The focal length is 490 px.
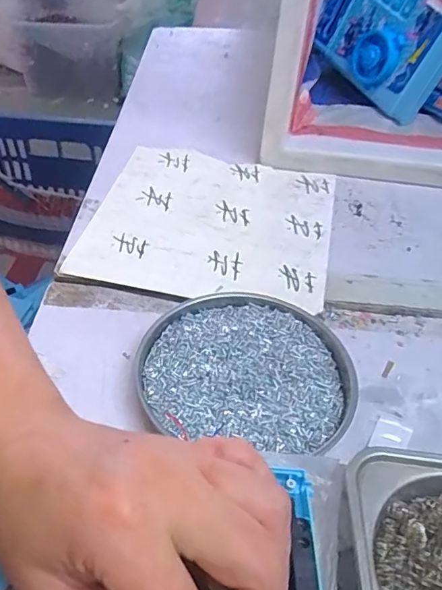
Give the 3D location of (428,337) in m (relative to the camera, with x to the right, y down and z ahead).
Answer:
(0.148, 0.034, 0.392)

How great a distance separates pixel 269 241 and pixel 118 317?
0.505 feet

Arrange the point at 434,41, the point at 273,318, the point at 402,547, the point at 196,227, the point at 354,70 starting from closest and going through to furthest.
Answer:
the point at 402,547, the point at 273,318, the point at 196,227, the point at 434,41, the point at 354,70

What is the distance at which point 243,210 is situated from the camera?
0.48 m

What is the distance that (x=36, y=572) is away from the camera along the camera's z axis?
0.16 m

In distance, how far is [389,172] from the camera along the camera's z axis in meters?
0.53

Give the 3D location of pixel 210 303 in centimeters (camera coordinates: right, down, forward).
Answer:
(-1.0, 0.7, 37.3)

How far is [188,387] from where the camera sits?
317 mm

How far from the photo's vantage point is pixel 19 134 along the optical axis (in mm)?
1177

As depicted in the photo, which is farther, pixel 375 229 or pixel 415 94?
pixel 415 94

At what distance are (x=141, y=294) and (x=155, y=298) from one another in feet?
0.04

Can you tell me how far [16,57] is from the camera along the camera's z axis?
2268mm

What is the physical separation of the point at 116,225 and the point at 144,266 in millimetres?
64

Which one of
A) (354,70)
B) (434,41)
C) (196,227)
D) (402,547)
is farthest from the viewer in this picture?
(354,70)

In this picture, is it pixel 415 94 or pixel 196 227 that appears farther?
pixel 415 94

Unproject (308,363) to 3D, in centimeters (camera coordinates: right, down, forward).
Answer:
(5.5, 4.7, 33.6)

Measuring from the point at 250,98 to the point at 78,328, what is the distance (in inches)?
16.27

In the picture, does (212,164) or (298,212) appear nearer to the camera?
(298,212)

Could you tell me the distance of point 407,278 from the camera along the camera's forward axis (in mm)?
424

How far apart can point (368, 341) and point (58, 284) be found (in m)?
0.24

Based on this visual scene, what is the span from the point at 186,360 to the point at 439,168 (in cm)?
33.6

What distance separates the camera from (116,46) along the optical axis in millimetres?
2113

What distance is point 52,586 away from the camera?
0.16 m
